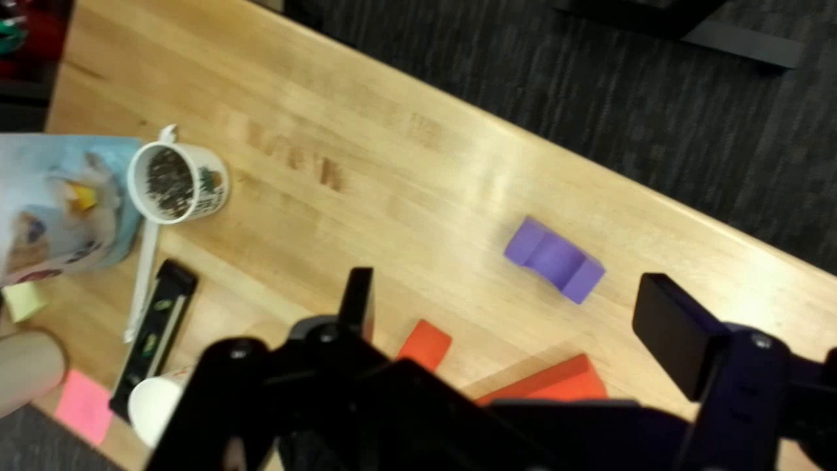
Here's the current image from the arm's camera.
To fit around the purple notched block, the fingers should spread thirty-nine millimetres.
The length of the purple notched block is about seventy-seven millimetres.
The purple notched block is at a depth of four hundred seventeen millimetres.
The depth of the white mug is four hundred seventy-two millimetres.
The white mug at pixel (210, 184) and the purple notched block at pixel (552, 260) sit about three hundred thirty-three millimetres from each other.
